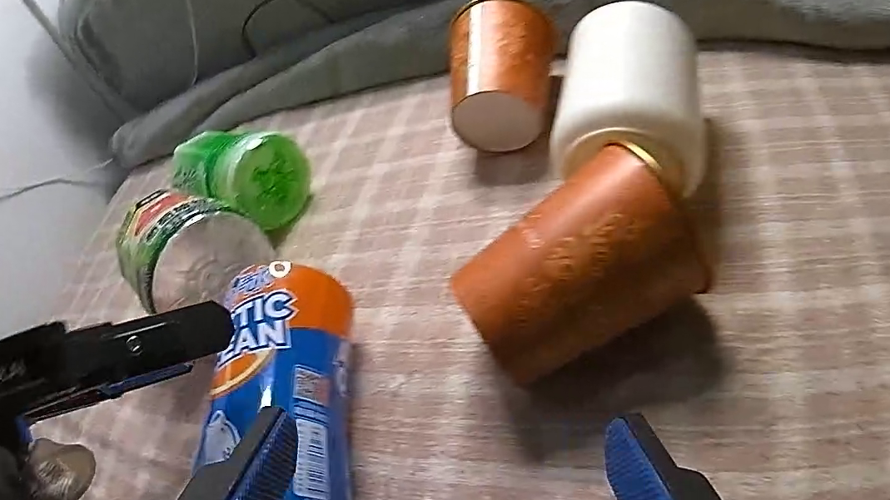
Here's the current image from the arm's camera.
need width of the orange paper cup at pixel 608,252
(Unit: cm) roughly 5.4 centimeters
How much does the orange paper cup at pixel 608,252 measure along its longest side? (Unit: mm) I'd guess 80 millimeters.
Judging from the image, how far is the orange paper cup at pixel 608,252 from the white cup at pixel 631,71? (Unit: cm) 9.2 centimeters
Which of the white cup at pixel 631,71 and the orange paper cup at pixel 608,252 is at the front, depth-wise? the orange paper cup
